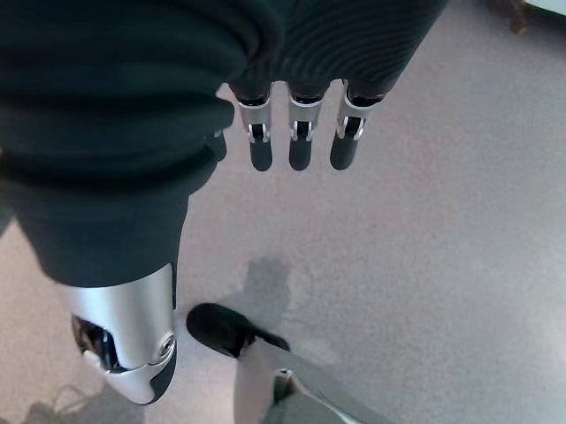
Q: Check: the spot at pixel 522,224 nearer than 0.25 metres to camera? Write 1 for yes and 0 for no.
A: 0
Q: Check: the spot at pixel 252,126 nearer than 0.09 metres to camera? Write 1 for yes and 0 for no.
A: 0
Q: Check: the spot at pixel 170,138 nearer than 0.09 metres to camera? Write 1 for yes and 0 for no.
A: 1
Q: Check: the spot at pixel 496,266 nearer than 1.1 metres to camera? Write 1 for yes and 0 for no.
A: 1
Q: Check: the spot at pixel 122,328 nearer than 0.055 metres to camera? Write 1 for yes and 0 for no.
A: 0
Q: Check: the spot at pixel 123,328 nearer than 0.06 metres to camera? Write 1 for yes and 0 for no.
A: 0
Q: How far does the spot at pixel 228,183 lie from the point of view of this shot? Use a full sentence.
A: From where the picture was taken, the spot at pixel 228,183 is about 0.578 metres away.
